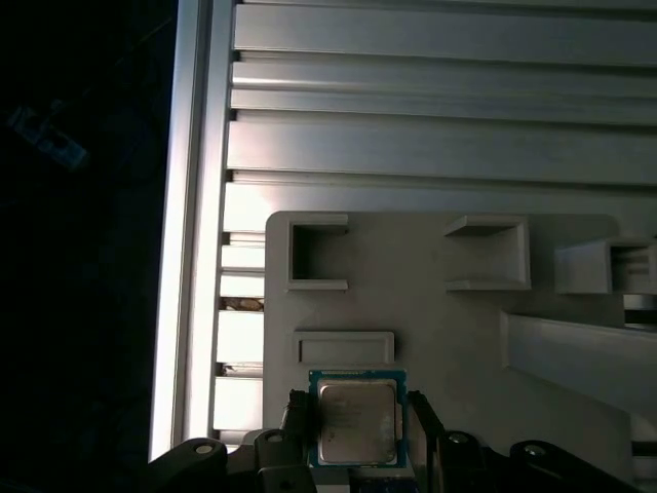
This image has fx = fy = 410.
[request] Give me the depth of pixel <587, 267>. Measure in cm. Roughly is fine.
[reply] 22 cm
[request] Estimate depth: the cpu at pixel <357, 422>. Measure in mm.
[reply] 148 mm
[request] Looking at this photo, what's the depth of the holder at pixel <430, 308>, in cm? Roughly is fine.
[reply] 24 cm
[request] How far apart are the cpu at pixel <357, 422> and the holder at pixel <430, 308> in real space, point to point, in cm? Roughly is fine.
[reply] 11 cm
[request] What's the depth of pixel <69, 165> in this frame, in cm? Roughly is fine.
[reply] 108 cm
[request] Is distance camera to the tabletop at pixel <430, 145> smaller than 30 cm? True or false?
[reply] true
